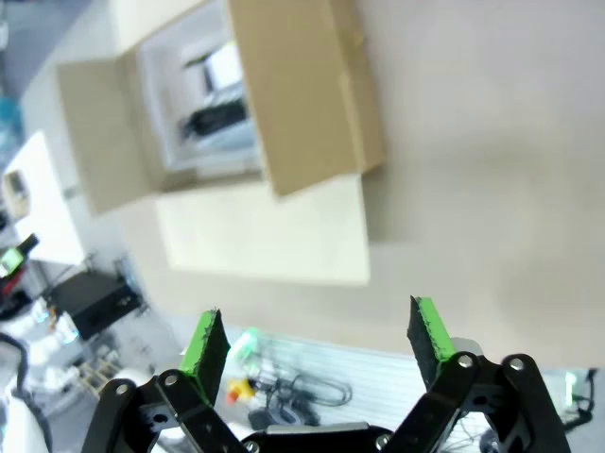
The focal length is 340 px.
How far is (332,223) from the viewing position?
1.209ft

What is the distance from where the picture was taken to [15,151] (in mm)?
2590

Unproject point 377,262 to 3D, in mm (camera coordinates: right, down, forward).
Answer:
(109, 43, 494)

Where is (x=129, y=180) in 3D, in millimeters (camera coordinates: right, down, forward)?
(-273, -83, 491)

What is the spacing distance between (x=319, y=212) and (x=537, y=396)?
31.4cm

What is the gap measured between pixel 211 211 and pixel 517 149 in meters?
0.40

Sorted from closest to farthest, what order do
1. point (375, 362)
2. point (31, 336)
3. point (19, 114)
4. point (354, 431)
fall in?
point (354, 431)
point (375, 362)
point (31, 336)
point (19, 114)

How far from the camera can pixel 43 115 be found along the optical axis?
7.787ft

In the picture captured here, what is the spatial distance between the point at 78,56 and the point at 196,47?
219.4 centimetres

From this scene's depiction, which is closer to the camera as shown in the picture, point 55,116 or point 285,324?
point 285,324

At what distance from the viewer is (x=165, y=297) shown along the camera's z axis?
0.84 m

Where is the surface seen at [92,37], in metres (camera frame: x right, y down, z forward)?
(-1.408, -1.315, 1.731)

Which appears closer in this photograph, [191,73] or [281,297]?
[191,73]

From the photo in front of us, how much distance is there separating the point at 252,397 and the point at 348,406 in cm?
35.3

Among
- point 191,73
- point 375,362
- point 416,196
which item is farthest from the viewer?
point 375,362

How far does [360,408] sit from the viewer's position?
85.8cm

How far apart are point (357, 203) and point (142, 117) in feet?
1.23

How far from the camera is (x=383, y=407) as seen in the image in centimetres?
81.4

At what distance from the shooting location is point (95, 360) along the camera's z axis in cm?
329.4

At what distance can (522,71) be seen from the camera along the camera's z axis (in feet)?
0.98

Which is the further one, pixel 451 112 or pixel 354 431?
pixel 451 112

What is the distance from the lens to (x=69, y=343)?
2001 millimetres

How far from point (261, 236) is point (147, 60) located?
1.112ft
